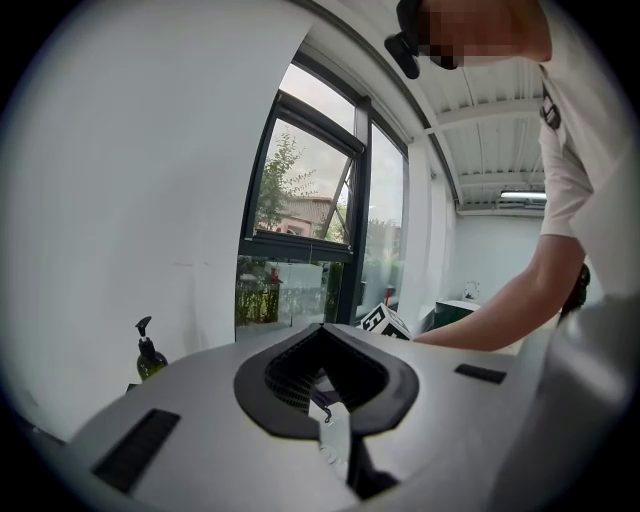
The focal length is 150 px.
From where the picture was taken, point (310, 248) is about 797 mm away.
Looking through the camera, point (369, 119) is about 1002 mm away.
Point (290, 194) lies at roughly 799 mm from the camera.
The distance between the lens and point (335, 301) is 1109 mm.
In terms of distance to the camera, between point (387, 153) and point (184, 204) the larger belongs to point (387, 153).
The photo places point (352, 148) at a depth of 962 mm.
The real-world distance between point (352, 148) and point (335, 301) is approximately 1149 mm.
